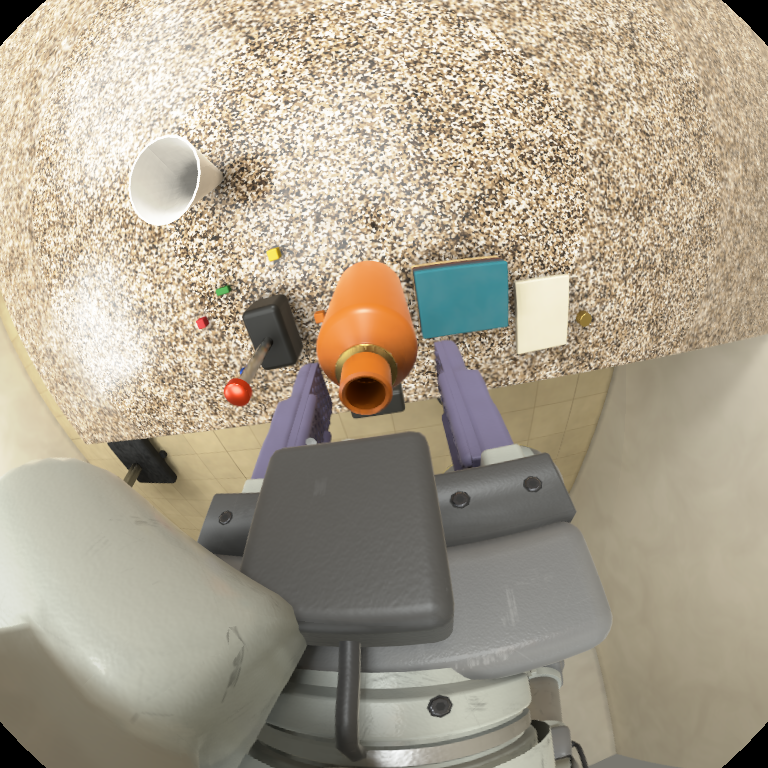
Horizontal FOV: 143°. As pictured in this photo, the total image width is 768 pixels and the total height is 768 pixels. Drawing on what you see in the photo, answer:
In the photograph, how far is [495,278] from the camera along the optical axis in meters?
0.383

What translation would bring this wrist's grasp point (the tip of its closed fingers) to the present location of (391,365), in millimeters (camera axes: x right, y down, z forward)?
(5, -3, -32)

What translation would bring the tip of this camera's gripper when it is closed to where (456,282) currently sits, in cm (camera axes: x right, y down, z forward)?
(9.8, -13.0, 22.9)

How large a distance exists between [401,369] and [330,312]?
0.139 feet

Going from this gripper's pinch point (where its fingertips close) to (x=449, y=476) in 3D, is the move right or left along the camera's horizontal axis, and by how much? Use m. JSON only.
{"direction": "right", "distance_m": 0.018}

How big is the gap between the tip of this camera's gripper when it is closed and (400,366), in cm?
2.3

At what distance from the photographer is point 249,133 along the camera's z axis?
0.952 ft

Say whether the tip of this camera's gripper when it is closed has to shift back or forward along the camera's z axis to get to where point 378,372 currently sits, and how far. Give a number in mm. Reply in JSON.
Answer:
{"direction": "back", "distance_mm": 46}

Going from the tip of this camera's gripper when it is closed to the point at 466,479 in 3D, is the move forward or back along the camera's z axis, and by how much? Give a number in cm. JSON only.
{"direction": "back", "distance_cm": 8.9}

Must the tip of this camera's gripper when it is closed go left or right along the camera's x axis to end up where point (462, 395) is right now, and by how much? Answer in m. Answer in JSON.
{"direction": "right", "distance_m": 0.031}

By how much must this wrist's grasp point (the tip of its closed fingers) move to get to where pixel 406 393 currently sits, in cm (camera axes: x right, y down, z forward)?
(4.2, 2.2, 38.7)

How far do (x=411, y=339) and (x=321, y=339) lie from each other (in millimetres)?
40

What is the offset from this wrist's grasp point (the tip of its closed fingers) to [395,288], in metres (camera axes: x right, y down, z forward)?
(0.008, -0.049, 0.009)

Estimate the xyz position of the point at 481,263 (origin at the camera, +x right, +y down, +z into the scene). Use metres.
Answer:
(0.129, -0.160, 0.374)

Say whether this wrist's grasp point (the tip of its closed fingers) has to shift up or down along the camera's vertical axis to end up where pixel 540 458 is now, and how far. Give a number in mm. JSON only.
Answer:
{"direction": "down", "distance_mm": 23}

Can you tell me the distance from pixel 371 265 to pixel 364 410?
113 mm

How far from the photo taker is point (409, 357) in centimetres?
13.9

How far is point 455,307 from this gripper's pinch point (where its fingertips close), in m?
0.287

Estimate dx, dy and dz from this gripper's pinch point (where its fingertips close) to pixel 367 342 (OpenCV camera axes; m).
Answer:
(-0.005, -0.012, -0.032)

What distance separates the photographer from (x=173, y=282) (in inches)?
15.96
